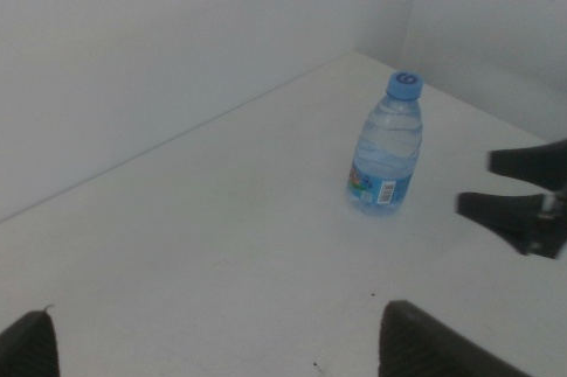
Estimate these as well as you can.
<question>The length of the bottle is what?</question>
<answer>15.0cm</answer>
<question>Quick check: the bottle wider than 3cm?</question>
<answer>yes</answer>
